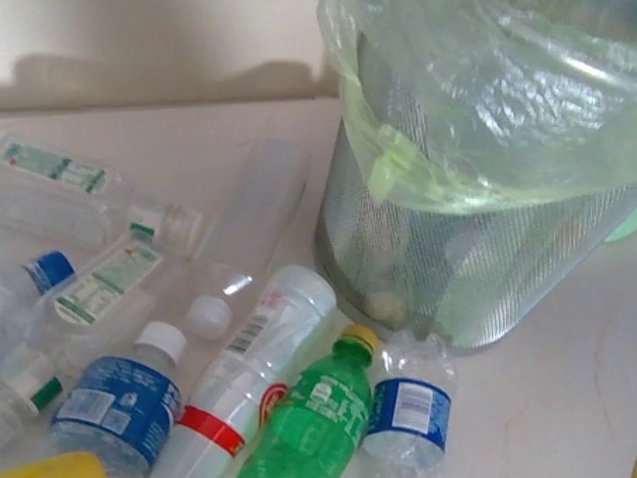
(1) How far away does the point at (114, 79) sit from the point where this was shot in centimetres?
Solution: 59.8 centimeters
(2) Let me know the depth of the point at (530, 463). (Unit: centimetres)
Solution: 41.6 centimeters
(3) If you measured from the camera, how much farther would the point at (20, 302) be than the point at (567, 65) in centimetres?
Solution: 12.8 centimeters
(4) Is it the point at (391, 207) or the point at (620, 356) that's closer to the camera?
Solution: The point at (391, 207)
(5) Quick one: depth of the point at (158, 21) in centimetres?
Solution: 57.2 centimeters
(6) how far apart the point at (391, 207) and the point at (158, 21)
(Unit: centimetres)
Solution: 34.4 centimeters
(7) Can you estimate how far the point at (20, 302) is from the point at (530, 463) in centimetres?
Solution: 38.8 centimeters
